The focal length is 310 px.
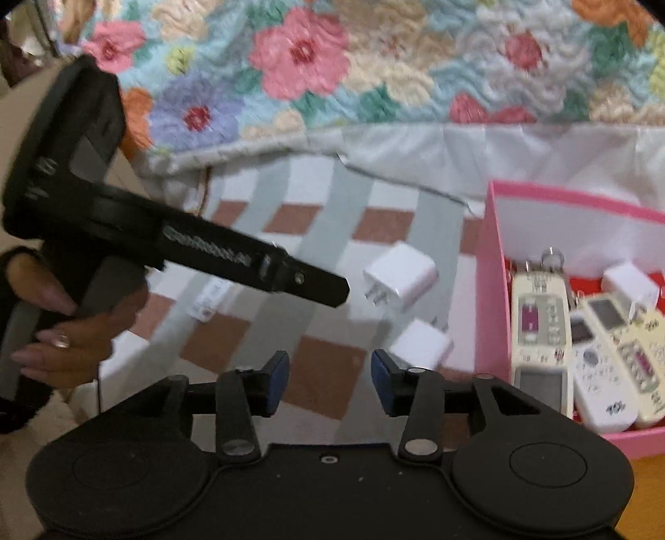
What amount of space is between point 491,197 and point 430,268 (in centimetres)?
9.8

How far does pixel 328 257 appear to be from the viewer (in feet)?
1.213

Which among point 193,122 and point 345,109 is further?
point 193,122

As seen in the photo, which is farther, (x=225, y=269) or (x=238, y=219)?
(x=238, y=219)

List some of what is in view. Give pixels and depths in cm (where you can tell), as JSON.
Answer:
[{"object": "box", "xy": [493, 291]}, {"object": "small charger", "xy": [422, 343], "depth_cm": 25.1}]

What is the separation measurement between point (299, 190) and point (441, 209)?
21.6 centimetres

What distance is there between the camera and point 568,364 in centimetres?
17.1

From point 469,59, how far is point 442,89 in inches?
2.18

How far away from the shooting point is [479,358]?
0.765 ft

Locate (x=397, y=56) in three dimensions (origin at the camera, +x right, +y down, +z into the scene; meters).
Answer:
(0.084, -0.279, 0.292)

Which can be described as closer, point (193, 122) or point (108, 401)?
point (108, 401)

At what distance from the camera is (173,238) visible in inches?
4.04

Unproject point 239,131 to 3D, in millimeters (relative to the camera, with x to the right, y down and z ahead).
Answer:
(-136, -240, 422)

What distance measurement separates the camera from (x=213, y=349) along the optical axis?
12.87 inches

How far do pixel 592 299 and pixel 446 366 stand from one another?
163 mm

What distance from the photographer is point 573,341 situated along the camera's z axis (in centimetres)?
19.2

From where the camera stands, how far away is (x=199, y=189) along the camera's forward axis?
0.531m

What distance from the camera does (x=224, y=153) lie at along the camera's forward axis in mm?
444
